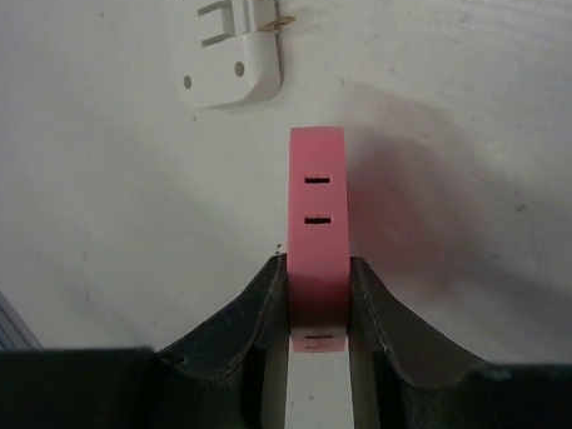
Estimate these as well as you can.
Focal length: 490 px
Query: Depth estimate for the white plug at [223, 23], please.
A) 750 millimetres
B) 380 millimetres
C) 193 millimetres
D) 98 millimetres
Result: C
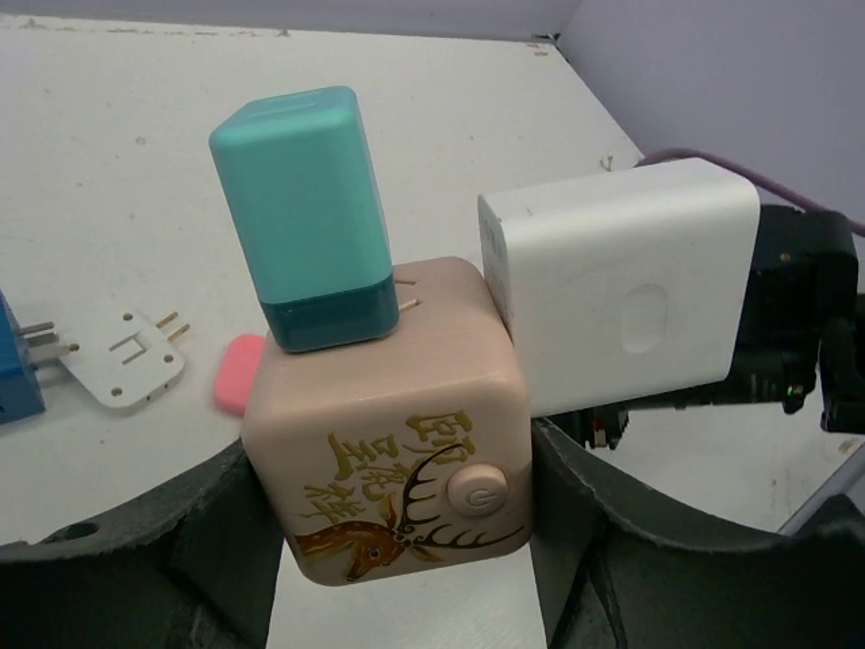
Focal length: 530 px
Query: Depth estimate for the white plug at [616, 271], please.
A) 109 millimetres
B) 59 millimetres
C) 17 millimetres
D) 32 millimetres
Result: A
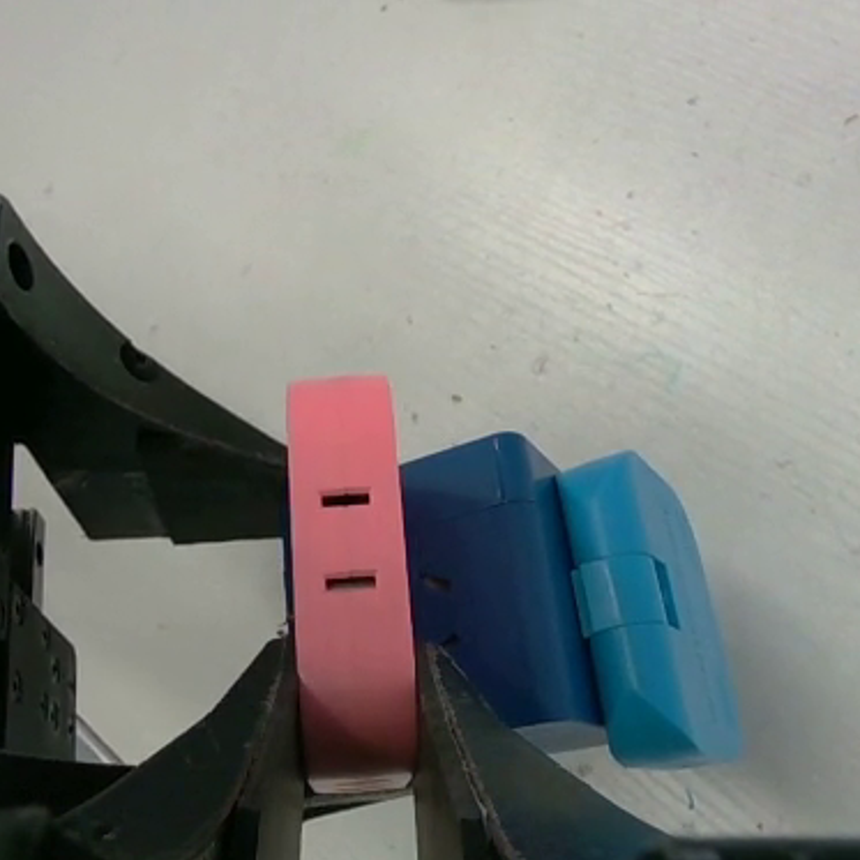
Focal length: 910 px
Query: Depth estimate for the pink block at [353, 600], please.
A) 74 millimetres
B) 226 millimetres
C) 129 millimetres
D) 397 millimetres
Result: C
